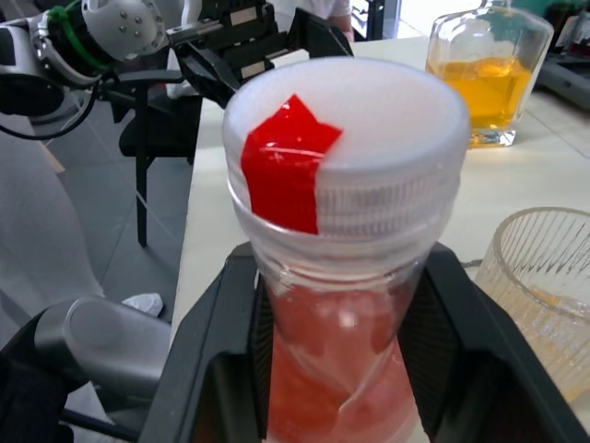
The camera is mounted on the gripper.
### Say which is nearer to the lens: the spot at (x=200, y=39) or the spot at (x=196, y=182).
Going with the spot at (x=200, y=39).

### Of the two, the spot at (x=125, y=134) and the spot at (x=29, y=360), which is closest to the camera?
Looks like the spot at (x=29, y=360).

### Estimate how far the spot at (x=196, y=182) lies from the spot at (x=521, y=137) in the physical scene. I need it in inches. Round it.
Around 14 in.

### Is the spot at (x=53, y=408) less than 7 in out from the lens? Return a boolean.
False

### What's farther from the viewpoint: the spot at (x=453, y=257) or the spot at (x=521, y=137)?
The farther one is the spot at (x=521, y=137).

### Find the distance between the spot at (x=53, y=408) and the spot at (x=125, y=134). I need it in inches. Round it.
Roughly 36 in.

